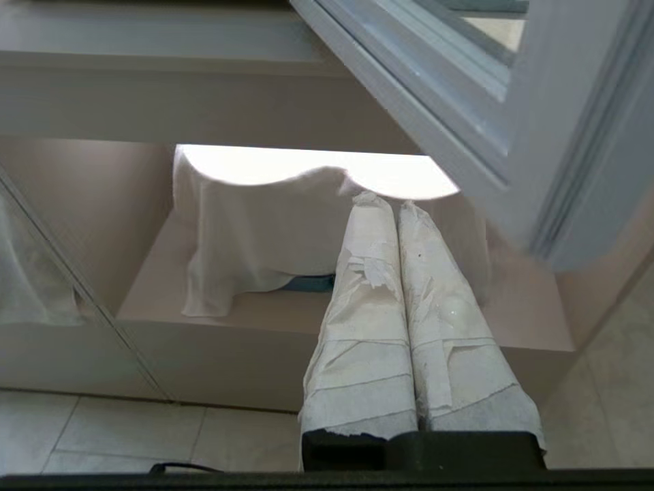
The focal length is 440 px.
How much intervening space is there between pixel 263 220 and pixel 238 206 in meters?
0.045

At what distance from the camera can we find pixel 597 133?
0.156m

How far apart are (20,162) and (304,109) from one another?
40.9cm

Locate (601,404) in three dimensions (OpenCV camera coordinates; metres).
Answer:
(0.700, 0.407, 1.074)

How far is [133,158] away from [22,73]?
1.300 ft

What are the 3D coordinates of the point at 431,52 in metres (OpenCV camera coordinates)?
(0.059, -0.108, 0.244)

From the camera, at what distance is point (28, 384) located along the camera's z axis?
3.723 ft

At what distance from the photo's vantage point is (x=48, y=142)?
25.24 inches

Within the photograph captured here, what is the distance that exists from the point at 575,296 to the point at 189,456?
90.9 centimetres

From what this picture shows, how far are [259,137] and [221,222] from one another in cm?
28.5

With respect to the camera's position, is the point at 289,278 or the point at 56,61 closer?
the point at 56,61

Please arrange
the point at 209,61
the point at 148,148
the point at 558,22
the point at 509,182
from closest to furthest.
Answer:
the point at 558,22 → the point at 509,182 → the point at 209,61 → the point at 148,148

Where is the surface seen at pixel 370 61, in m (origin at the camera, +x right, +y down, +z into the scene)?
(0.030, -0.126, 0.302)

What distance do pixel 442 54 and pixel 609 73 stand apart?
0.360 ft

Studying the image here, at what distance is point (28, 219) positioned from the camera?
2.109 feet

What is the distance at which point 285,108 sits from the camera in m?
0.445

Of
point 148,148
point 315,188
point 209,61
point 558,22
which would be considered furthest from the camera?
point 148,148

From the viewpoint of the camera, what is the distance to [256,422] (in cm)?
108.5

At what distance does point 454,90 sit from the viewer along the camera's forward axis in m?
0.233

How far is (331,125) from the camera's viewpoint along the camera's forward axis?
0.454 metres

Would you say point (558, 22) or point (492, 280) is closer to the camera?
point (558, 22)

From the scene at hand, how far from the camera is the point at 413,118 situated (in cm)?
26.3

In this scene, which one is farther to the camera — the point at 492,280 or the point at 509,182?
the point at 492,280
